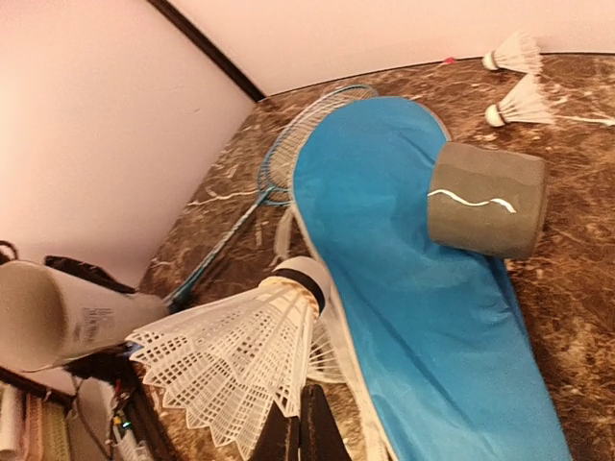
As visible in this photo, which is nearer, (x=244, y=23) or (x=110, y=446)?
(x=110, y=446)

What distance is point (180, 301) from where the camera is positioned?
53.6 centimetres

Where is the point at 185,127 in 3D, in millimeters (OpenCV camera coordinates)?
(-293, -270, 794)

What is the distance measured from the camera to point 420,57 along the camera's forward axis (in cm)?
50.2

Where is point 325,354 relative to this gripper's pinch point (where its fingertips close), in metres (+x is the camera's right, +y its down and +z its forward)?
(0.024, 0.060, 0.190)

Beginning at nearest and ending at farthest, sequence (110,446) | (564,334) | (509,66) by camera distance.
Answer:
1. (564,334)
2. (509,66)
3. (110,446)

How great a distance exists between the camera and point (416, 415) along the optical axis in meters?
0.21

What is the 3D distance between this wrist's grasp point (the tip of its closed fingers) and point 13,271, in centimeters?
16.7

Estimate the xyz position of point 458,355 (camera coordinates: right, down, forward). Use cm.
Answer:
(12.1, 9.4, 21.7)

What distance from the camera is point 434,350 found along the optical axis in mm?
232

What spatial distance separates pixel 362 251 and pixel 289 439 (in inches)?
10.52

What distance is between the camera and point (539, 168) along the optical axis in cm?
19.3

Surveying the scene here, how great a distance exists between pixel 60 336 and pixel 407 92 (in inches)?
20.50

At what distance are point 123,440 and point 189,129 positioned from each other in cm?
73.0

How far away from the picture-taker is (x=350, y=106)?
1.561 ft

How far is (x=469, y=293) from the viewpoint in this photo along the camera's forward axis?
0.24 metres

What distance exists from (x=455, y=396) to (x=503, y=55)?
0.41 metres

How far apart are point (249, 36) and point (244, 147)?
27.3cm

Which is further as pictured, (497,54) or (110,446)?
(110,446)

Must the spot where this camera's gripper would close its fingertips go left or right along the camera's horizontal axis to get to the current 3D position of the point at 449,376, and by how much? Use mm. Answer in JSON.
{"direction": "right", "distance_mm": 111}

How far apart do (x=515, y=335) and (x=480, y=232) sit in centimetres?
8.1

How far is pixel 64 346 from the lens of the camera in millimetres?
148

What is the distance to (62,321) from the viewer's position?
5.92 inches

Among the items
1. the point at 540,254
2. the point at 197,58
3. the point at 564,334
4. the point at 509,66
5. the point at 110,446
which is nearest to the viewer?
the point at 564,334

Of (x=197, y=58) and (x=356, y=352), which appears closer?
(x=356, y=352)

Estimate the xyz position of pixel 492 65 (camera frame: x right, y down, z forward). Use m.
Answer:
(0.267, -0.228, 0.361)

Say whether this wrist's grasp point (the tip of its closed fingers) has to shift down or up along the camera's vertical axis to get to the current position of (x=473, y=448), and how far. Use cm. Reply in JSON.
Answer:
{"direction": "down", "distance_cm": 9.6}
